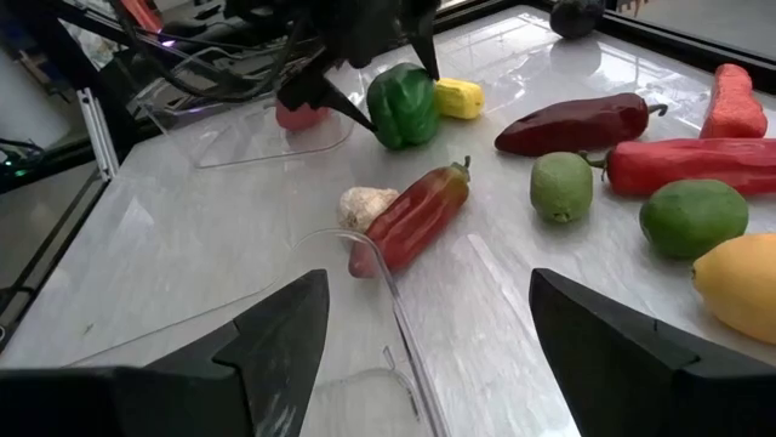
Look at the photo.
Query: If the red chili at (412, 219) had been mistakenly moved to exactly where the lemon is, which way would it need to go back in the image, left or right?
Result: left
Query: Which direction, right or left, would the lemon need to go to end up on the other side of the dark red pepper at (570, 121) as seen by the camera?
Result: left
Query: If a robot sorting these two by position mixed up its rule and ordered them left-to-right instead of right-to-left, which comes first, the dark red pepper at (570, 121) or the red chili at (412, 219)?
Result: the red chili
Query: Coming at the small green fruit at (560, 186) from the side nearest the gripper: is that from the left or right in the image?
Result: left
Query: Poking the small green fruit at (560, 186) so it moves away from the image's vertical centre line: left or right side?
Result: left
